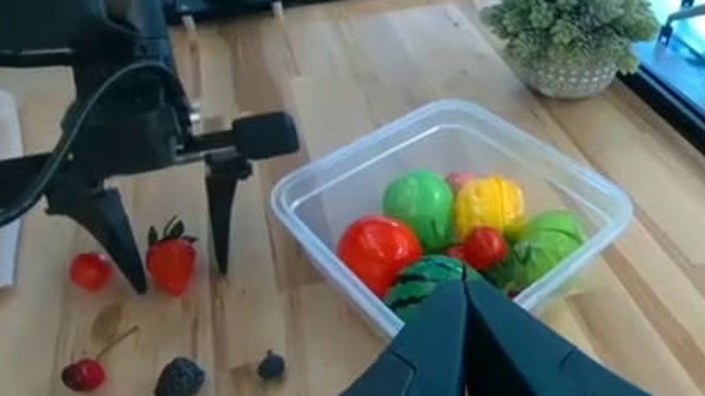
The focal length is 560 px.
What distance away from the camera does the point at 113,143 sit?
0.329 metres

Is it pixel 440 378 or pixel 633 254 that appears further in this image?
pixel 633 254

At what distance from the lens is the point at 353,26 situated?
0.670 meters

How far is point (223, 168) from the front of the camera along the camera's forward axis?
0.376 metres

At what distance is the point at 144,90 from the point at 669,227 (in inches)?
14.33

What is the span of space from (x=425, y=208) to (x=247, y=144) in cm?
12.2

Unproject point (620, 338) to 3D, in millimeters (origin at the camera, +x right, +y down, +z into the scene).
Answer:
(165, 86, 325)

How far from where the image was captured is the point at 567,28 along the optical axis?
440 millimetres

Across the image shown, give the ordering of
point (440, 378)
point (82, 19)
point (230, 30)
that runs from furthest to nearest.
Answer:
1. point (230, 30)
2. point (82, 19)
3. point (440, 378)

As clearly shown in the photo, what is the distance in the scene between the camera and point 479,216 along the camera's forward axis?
352 millimetres

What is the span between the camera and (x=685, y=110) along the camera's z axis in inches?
18.32

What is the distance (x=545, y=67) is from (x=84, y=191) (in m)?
0.370

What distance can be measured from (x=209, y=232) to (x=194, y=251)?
0.041m

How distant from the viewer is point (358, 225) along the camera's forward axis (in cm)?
35.1

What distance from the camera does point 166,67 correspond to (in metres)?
0.324

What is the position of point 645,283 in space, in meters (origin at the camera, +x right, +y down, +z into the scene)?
(0.197, 0.057, 0.353)

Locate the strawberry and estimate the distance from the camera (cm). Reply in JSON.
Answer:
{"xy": [170, 261], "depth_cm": 38.1}

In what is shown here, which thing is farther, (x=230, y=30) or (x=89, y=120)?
(x=230, y=30)
